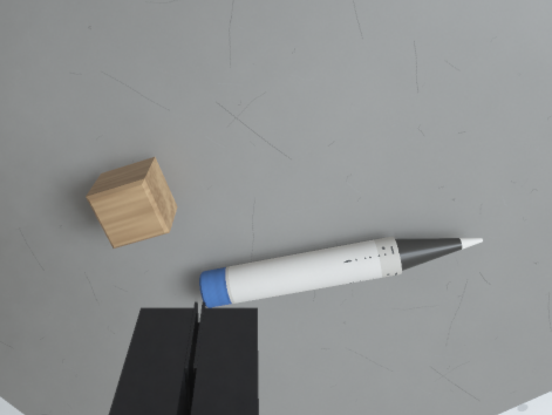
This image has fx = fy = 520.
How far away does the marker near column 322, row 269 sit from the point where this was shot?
approximately 206 mm
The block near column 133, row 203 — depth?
approximately 180 mm
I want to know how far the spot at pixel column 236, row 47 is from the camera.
approximately 179 mm
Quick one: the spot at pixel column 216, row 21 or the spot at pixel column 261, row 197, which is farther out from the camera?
the spot at pixel column 261, row 197
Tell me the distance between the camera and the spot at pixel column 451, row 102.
approximately 190 mm
